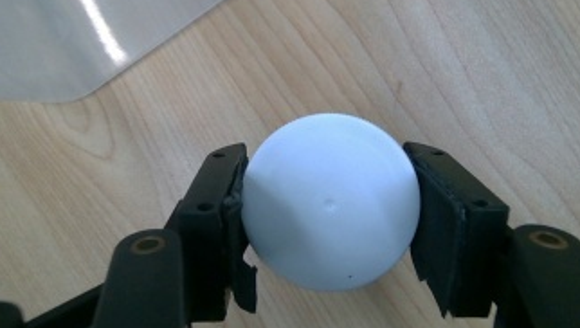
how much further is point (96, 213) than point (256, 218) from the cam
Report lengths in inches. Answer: 2.4
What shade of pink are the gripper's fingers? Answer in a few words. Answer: They're black, not pink.
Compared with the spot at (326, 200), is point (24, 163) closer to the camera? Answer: no
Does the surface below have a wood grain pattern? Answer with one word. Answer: Yes
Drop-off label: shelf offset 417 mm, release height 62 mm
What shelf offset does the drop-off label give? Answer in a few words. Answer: 417 mm
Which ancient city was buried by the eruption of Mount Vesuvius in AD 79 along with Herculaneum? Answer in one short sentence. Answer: Pompeii was buried along with Herculaneum.
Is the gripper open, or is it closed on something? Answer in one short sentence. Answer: The gripper is closed on a round white object.
